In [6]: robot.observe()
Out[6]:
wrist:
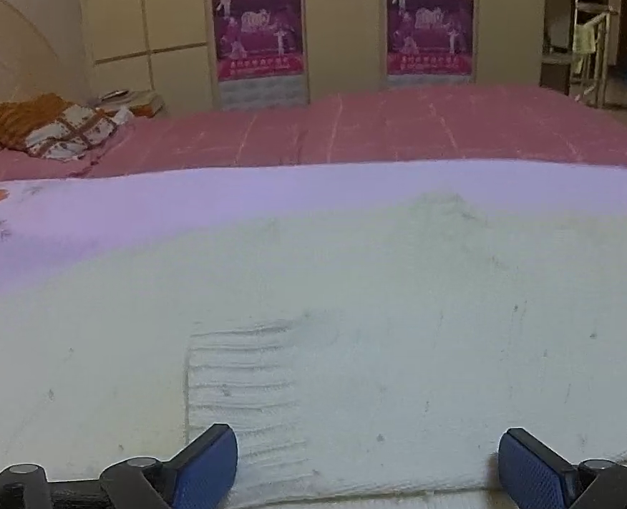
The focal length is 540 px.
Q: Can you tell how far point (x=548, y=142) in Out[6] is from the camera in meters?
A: 1.24 metres
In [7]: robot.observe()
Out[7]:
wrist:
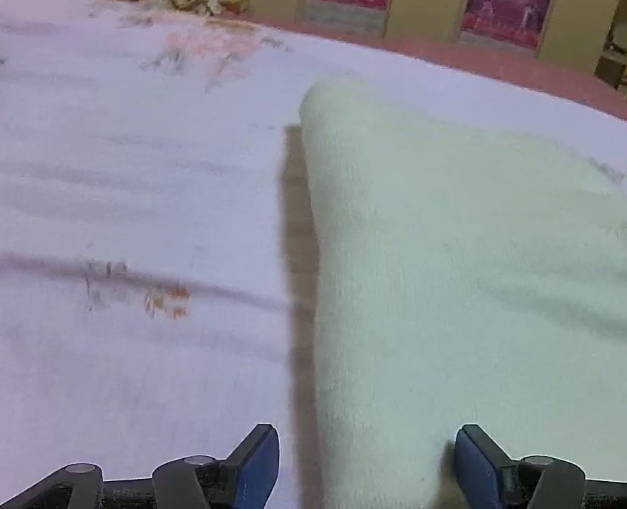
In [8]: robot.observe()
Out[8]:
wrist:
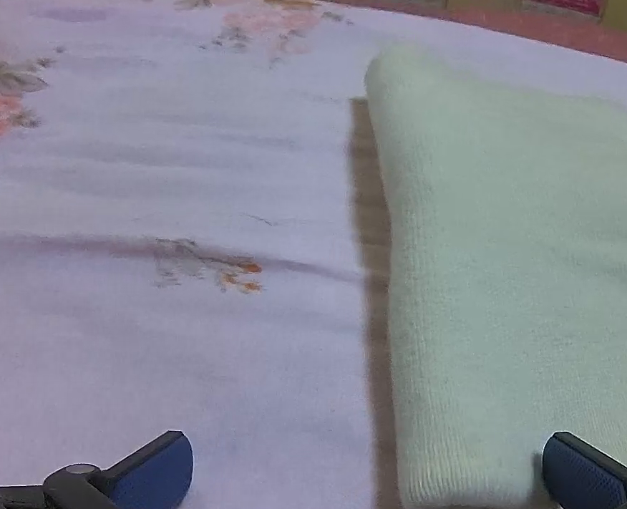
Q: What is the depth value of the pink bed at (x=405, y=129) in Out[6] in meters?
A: 1.35 metres
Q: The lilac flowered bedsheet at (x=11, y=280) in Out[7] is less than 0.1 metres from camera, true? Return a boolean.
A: false
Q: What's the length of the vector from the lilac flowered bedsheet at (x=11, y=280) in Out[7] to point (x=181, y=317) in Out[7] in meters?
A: 0.10 metres
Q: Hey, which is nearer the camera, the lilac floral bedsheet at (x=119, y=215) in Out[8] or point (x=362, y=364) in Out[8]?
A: point (x=362, y=364) in Out[8]
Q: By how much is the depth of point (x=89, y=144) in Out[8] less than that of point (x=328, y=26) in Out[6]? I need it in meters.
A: 1.90 metres
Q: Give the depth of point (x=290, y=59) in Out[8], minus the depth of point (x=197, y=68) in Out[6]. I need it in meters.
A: -1.87 metres
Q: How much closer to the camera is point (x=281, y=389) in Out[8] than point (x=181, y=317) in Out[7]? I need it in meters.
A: 0.04 metres
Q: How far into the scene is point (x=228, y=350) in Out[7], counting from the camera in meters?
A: 0.25 metres
